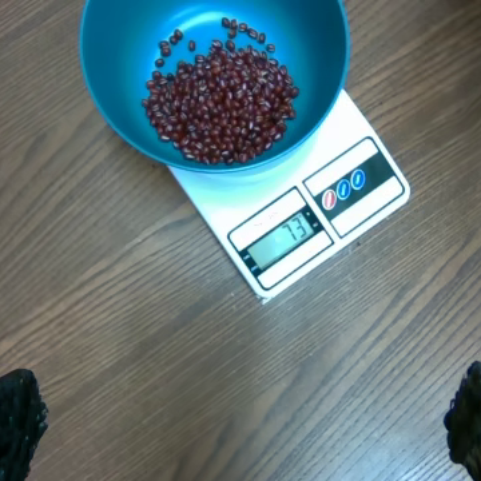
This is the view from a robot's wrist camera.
[INFO] the white scale seen at (287,211) fingertip range (centimetres): 25.7
[INFO] the blue bowl seen at (124,24) ahead of fingertips along the approach axis (centimetres): 26.8
[INFO] the blue bowl seen at (124,24) left or right of hand: left
